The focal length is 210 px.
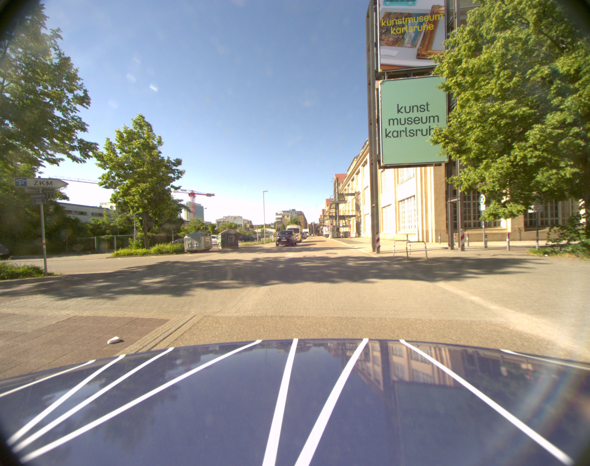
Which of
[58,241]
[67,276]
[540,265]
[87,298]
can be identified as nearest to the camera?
[87,298]

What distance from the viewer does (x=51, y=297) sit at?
532 cm

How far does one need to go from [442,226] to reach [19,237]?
43590mm

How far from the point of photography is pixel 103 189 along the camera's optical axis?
1528 centimetres

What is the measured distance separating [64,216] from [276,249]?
107 feet

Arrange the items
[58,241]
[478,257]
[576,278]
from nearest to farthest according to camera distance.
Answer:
[576,278] < [478,257] < [58,241]

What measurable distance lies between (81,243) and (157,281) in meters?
33.0

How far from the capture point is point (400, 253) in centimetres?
1334

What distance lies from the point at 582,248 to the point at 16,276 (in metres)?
20.8

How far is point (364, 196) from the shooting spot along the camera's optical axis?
4229 cm

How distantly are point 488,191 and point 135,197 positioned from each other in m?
19.8

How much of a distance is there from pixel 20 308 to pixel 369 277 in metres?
9.07

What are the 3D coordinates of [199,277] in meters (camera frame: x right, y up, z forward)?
(-3.53, -1.53, 7.60)

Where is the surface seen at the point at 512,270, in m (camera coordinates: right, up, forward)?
(7.66, -1.25, 7.34)

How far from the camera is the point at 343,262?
10.5m

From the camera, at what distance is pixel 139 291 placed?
231 inches

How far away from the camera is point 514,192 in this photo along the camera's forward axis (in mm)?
7608

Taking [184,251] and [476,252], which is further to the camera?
[184,251]

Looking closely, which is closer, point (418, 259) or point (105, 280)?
point (105, 280)

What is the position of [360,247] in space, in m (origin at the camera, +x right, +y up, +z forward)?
(5.81, -1.12, 18.68)

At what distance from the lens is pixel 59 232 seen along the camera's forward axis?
2767 cm

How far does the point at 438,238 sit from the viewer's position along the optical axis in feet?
58.4
